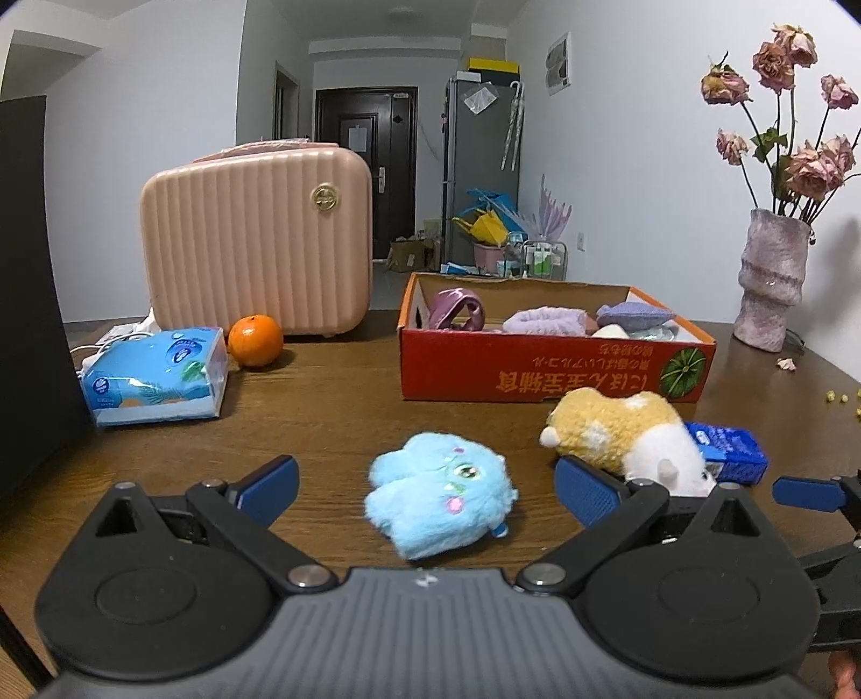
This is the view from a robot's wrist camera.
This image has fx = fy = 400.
Q: Looking through the camera, which side of the light-blue plush at pixel [444, 491] does the tissue pack at pixel [171, 375] sit on, left or right?
A: left
Q: If the image were rotated 180 degrees in its own plane, which side of the light-blue plush at pixel [444, 491] would the tissue pack at pixel [171, 375] be on, right or left?
A: right
